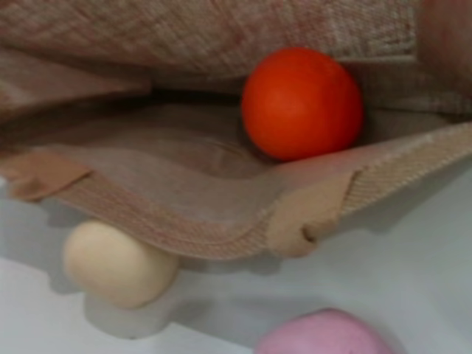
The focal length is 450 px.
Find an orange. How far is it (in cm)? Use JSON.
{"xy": [302, 107], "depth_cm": 26.5}
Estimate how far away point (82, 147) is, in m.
0.29
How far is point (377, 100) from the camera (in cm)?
31.7
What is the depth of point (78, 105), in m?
0.33
